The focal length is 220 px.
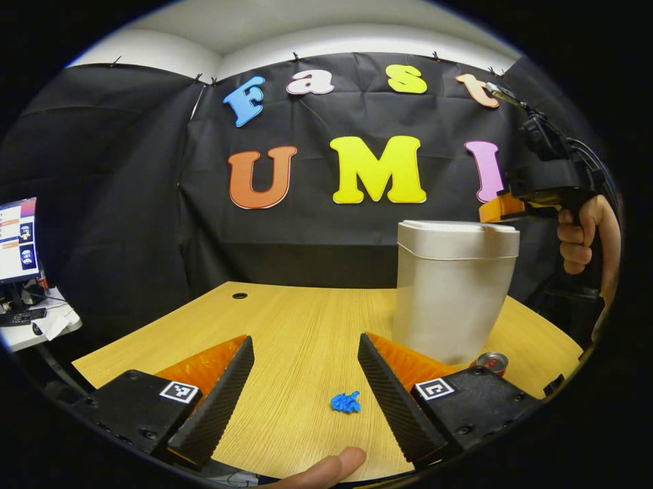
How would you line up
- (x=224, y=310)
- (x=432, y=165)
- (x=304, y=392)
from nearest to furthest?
(x=304, y=392) < (x=224, y=310) < (x=432, y=165)

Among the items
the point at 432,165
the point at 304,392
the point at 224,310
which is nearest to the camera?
the point at 304,392

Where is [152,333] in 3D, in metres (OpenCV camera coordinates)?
(-0.412, 0.243, 0.355)

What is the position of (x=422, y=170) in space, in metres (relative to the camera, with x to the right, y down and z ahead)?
(0.352, -0.301, 0.692)

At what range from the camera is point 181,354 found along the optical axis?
0.309 meters

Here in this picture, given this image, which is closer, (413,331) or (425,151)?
(413,331)

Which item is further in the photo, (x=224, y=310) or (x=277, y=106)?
(x=277, y=106)

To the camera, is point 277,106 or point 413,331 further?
point 277,106

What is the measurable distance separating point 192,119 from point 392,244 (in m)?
1.103

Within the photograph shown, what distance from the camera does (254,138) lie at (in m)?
0.754

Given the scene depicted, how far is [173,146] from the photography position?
0.691m

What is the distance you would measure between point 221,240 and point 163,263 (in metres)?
0.281

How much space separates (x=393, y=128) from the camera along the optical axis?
69.9 cm

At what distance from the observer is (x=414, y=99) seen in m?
0.659

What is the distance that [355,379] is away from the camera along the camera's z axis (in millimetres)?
294

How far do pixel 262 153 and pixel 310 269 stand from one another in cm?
54.7

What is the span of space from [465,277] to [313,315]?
39.8cm

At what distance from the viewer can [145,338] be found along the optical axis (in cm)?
32.4

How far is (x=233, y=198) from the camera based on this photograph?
769 mm

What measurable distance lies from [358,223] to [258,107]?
720 millimetres

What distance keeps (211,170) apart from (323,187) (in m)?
0.472

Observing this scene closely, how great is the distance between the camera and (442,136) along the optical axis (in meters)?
0.654

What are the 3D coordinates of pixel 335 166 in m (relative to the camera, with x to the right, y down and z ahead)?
(0.038, -0.327, 0.752)
